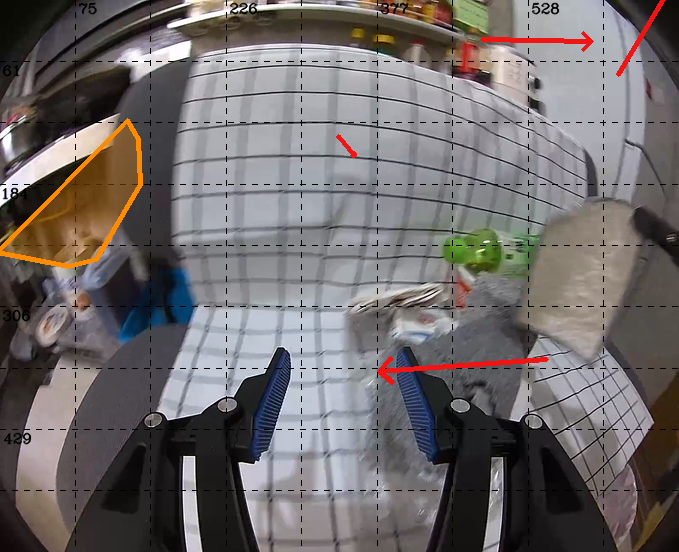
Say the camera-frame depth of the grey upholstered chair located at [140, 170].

It's roughly 213 mm from the lens.

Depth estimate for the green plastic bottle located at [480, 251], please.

Depth: 291 mm.

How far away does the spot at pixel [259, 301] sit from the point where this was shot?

It's roughly 330 mm from the lens.

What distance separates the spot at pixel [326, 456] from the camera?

That's 184 mm.

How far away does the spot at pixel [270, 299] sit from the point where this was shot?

Somewhere near 330 mm.

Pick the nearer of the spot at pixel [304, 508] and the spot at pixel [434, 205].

The spot at pixel [304, 508], I think.

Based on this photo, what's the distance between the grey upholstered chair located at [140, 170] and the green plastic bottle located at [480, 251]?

That's roughly 422 mm.

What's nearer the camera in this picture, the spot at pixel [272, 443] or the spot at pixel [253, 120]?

It's the spot at pixel [272, 443].

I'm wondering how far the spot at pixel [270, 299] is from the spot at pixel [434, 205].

Around 239 mm, point to point.

